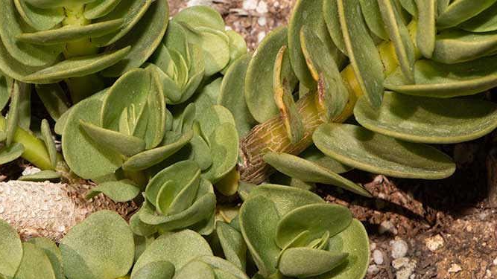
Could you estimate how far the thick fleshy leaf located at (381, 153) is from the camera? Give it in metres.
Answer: ~0.267 m
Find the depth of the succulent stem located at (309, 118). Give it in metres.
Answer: ~0.276 m
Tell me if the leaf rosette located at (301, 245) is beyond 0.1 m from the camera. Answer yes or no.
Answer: yes
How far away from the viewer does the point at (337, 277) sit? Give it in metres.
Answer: ~0.267 m
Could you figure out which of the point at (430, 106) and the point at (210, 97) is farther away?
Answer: the point at (210, 97)
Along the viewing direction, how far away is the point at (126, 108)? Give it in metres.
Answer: ~0.270 m
